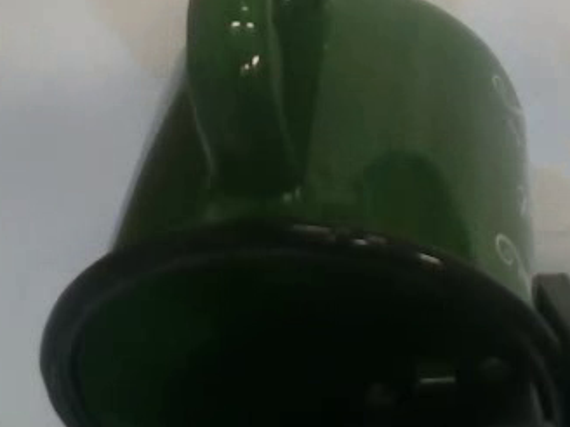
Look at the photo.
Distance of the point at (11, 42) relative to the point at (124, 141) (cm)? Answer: 4.2 cm
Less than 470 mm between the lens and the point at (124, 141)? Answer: yep
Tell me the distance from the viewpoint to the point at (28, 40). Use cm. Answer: 30.1 cm
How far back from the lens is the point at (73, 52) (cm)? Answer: 29.9 cm
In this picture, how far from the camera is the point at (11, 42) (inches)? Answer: 11.9 in
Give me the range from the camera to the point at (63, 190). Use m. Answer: 0.312 m
